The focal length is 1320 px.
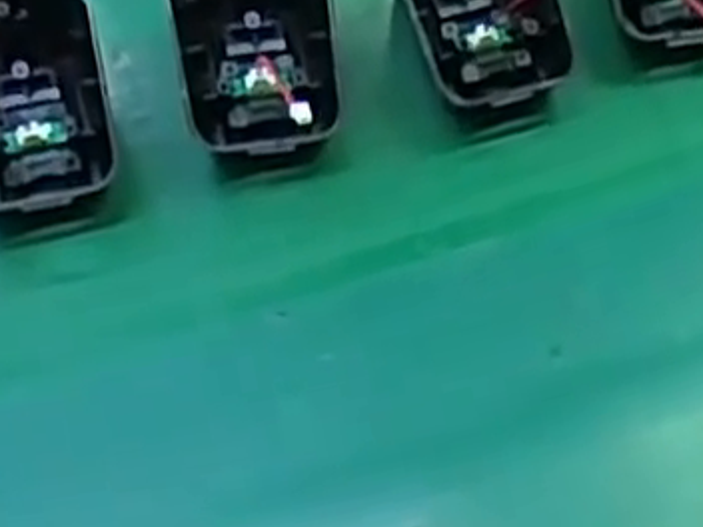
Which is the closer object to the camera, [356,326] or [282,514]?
[282,514]

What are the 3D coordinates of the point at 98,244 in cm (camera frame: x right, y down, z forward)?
(-6.9, -0.5, 37.2)

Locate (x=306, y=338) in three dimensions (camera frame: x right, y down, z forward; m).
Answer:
(-0.011, 0.019, 0.338)

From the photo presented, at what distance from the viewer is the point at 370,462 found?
1.032ft

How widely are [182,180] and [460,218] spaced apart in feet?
0.264

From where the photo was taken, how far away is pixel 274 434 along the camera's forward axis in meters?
0.319

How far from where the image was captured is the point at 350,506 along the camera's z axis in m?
0.308

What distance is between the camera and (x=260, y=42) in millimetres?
392

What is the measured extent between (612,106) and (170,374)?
0.154m

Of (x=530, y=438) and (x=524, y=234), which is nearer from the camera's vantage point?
(x=530, y=438)

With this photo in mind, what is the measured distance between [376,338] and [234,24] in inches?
4.32

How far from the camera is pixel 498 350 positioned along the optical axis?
33.3 cm

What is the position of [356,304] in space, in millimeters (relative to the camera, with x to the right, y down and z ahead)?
(1, 11, 345)

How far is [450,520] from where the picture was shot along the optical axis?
1.009ft

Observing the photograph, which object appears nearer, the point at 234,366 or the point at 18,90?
the point at 234,366

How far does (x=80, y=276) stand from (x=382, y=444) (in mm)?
101

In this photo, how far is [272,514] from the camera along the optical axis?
12.09 inches

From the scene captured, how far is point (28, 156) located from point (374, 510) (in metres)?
0.141

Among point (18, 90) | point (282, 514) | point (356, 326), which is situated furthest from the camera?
point (18, 90)

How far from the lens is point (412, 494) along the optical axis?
1.019 feet

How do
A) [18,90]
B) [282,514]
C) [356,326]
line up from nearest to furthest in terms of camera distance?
1. [282,514]
2. [356,326]
3. [18,90]

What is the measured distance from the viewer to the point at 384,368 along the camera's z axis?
0.331 metres

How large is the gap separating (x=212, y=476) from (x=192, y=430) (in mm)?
14
